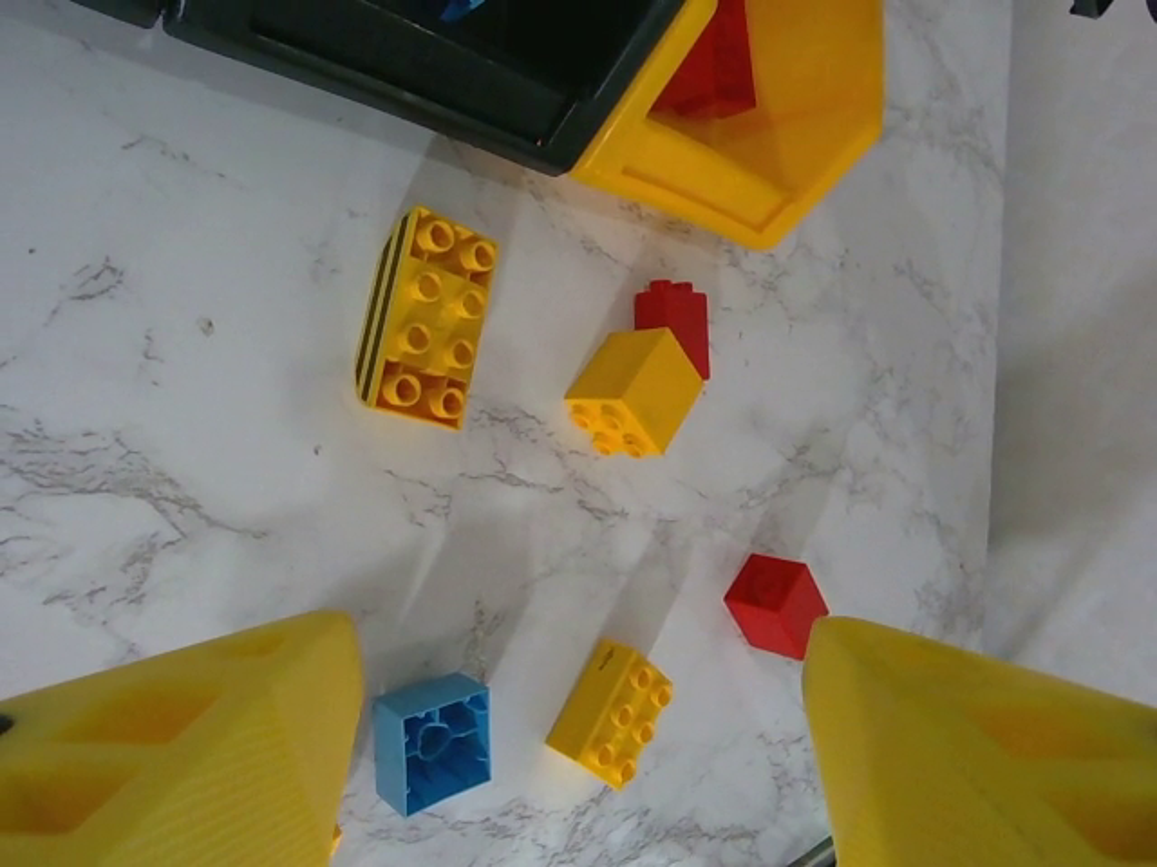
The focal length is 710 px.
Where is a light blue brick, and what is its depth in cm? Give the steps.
Pixel: (432, 741)
Edges: (375, 747), (491, 742)
Size in pixels = sqrt((491 - 375)**2 + (747 - 742)**2) = 116 px
True size ~ 3.7 cm
Distance from the camera = focal length * true size / size in pixels = 710 * 3.7 / 116 = 22.6 cm
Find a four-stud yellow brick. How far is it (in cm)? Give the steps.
Pixel: (633, 391)
Edges: (596, 451), (673, 335)
Size in pixels = sqrt((673 - 596)**2 + (451 - 335)**2) = 139 px
True size ~ 5.4 cm
Distance from the camera = focal length * true size / size in pixels = 710 * 5.4 / 139 = 27.6 cm
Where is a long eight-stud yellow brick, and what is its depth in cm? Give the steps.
Pixel: (427, 316)
Edges: (403, 415), (446, 219)
Size in pixels = sqrt((446 - 403)**2 + (415 - 219)**2) = 201 px
True size ~ 6.1 cm
Distance from the camera = focal length * true size / size in pixels = 710 * 6.1 / 201 = 21.5 cm
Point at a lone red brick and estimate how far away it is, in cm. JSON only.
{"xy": [776, 602], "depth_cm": 33.3}
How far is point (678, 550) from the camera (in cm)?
32.6
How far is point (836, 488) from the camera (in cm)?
42.3
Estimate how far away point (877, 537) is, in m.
0.461
